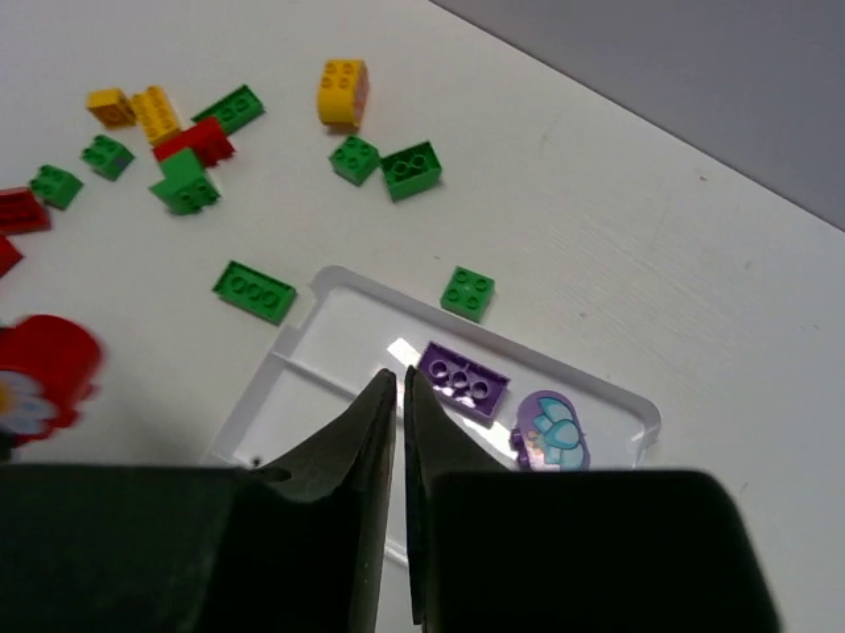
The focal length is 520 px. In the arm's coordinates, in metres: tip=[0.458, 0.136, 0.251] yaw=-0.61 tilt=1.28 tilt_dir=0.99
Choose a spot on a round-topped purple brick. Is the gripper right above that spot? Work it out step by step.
Round-topped purple brick: pixel (548, 430)
Spot straight below the gripper: (449, 474)
Error right in the picture ≈ 0.066 m
Error up in the picture ≈ 0.023 m
Picture right, in the arm's axes = (cos(yaw), sin(yaw)) = (cos(-0.61), sin(-0.61)) = (0.820, -0.573)
Picture up, in the arm's axes = (-sin(yaw), cos(yaw)) = (0.573, 0.820)
Move = error right · picture right + error up · picture up = 0.066 · (0.820, -0.573) + 0.023 · (0.573, 0.820) = (0.067, -0.019) m
Goal = tip + move = (0.458, 0.136) + (0.067, -0.019) = (0.525, 0.117) m
Distance to move = √(0.067² + (-0.019)²) = 0.070 m
Lined up (within 0.02 m)? 0.070 ≥ 0.02, so no
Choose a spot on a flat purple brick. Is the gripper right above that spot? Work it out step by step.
Flat purple brick: pixel (464, 380)
Spot straight below the gripper: (449, 474)
Error right in the picture ≈ 0.012 m
Error up in the picture ≈ 0.063 m
Picture right, in the arm's axes = (cos(yaw), sin(yaw)) = (cos(-0.61), sin(-0.61)) = (0.820, -0.573)
Picture up, in the arm's axes = (-sin(yaw), cos(yaw)) = (0.573, 0.820)
Move = error right · picture right + error up · picture up = 0.012 · (0.820, -0.573) + 0.063 · (0.573, 0.820) = (0.046, 0.045) m
Goal = tip + move = (0.458, 0.136) + (0.046, 0.045) = (0.504, 0.181) m
Distance to move = √(0.046² + 0.045²) = 0.064 m
Lined up (within 0.02 m)? 0.064 ≥ 0.02, so no
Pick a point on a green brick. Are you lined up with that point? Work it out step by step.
Green brick: pixel (468, 292)
Spot straight below the gripper: (449, 474)
Error right in the picture ≈ 0.017 m
Error up in the picture ≈ 0.130 m
Picture right, in the arm's axes = (cos(yaw), sin(yaw)) = (cos(-0.61), sin(-0.61)) = (0.820, -0.573)
Picture up, in the arm's axes = (-sin(yaw), cos(yaw)) = (0.573, 0.820)
Move = error right · picture right + error up · picture up = 0.017 · (0.820, -0.573) + 0.130 · (0.573, 0.820) = (0.088, 0.097) m
Goal = tip + move = (0.458, 0.136) + (0.088, 0.097) = (0.546, 0.233) m
Distance to move = √(0.088² + 0.097²) = 0.131 m
Lined up (within 0.02 m)? 0.131 ≥ 0.02, so no
